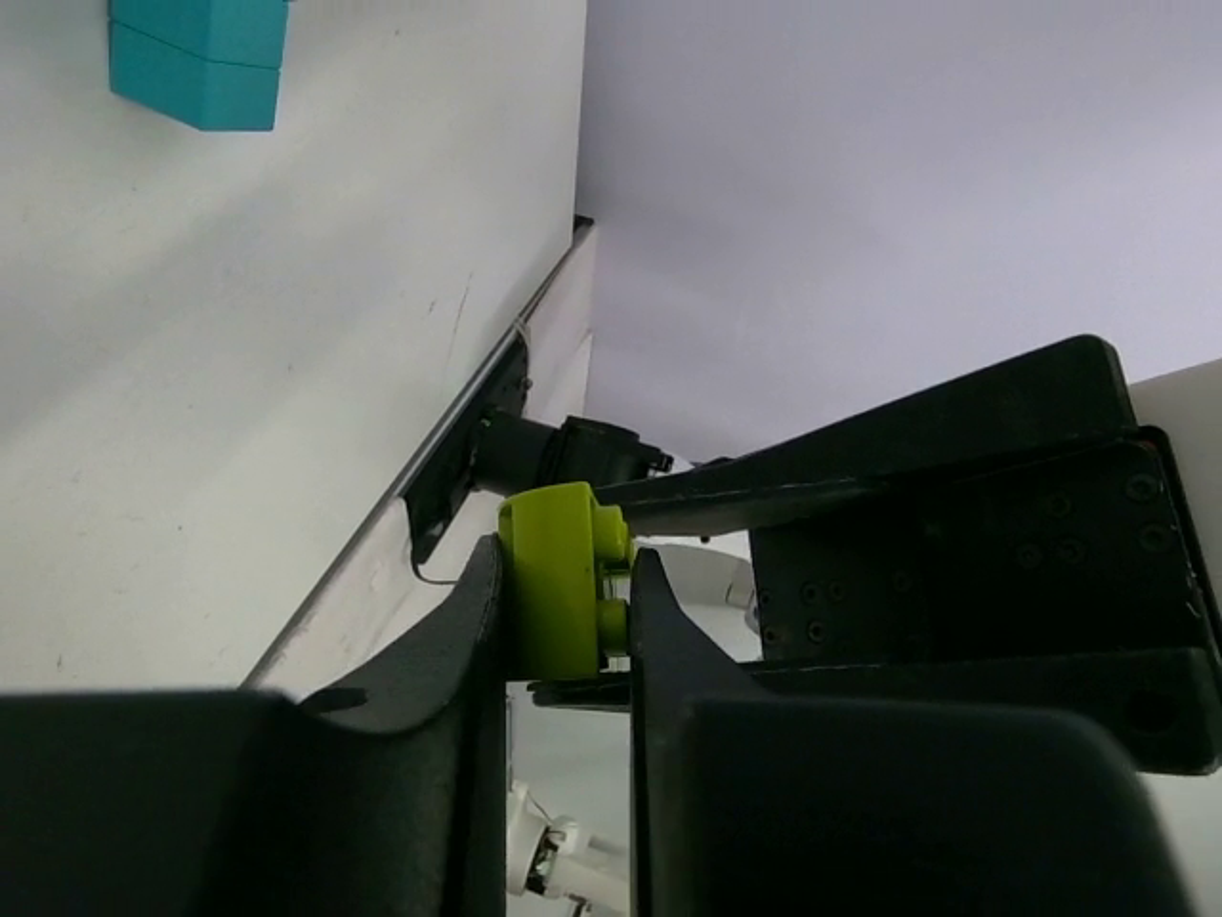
The teal brick at pixel 201,94 is approximately 18 mm in width.
From the camera's viewpoint, the closer of the teal brick at pixel 201,94 and the lime green lego at pixel 566,543 is the lime green lego.
Between the teal brick at pixel 201,94 and the lime green lego at pixel 566,543, the distance is 179 mm.
